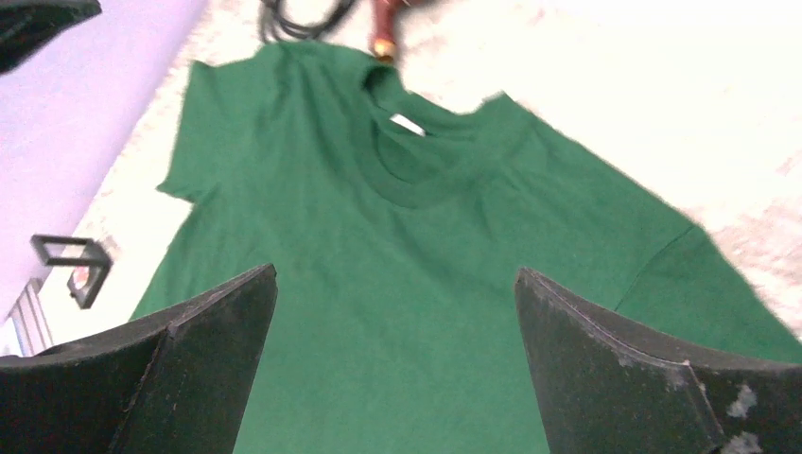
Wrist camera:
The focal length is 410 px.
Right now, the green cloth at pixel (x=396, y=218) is 214 mm from the gripper tips.
